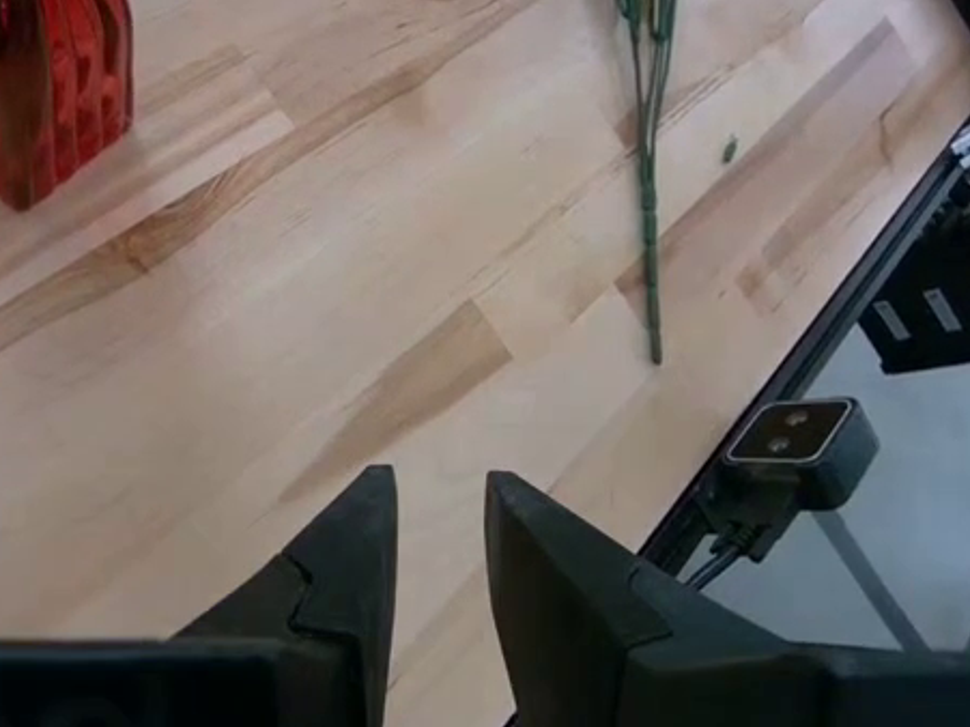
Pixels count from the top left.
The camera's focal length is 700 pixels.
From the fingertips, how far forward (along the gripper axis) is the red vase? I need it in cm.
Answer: 9.9 centimeters
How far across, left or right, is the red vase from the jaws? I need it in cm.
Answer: left: 10.9 centimeters
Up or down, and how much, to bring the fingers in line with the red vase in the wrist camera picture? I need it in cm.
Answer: up: 6.8 centimeters
